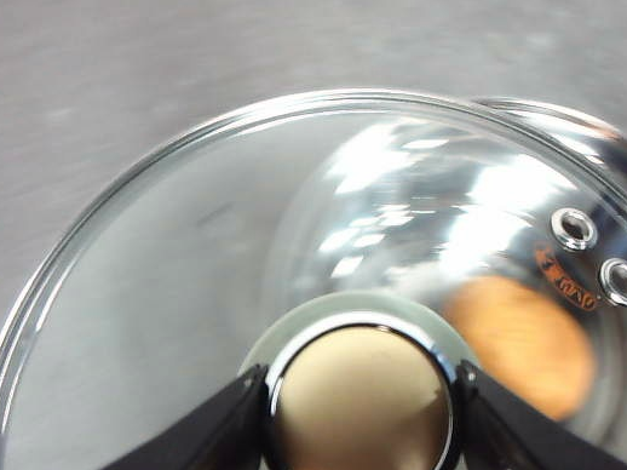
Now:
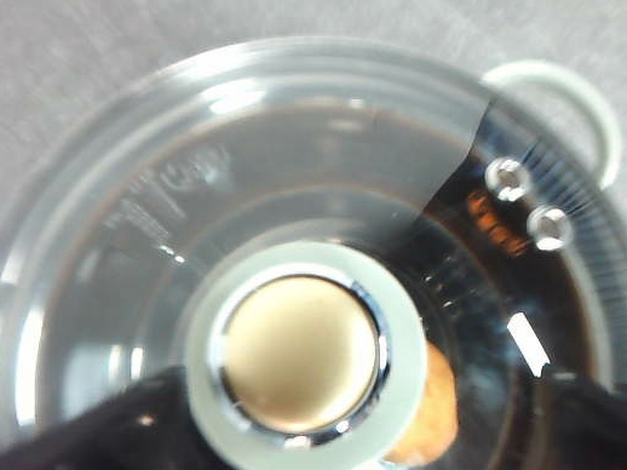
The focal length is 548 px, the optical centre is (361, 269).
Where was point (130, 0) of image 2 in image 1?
[351, 47]
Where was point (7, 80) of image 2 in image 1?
[245, 80]
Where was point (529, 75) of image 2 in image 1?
out of view
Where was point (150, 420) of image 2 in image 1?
on the gripper
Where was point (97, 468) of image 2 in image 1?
on the gripper
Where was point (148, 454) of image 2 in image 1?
on the gripper
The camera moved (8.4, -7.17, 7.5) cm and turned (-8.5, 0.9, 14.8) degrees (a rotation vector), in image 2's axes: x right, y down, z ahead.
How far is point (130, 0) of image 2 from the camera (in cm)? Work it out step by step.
Match in image 1: (351, 47)
Lens distortion: small
Corrected for the turn = (351, 47) rotated by (8.5, -0.9, -14.8) degrees = (270, -42)
Shift in x = 270 - 130 = 140 px
Pixels from centre = 270 - 361 = -91 px
Depth = (focal length * move right - pixels from centre * move ahead) / shift = (548 * 8.4 - (-91) * 7.5) / 140 = (4603.2 - (-682.5)) / 140 = 5285.7 / 140 = 37.8 cm
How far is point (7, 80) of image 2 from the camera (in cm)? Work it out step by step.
Match in image 1: (245, 80)
Lens distortion: small
Corrected for the turn = (245, 80) rotated by (8.5, -0.9, -14.8) degrees = (170, 24)
Shift in x = 170 - 7 = 163 px
Pixels from centre = 170 - 361 = -191 px
Depth = (focal length * move right - pixels from centre * move ahead) / shift = (548 * 8.4 - (-191) * 7.5) / 163 = (4603.2 - (-1432.5)) / 163 = 6035.7 / 163 = 37.0 cm
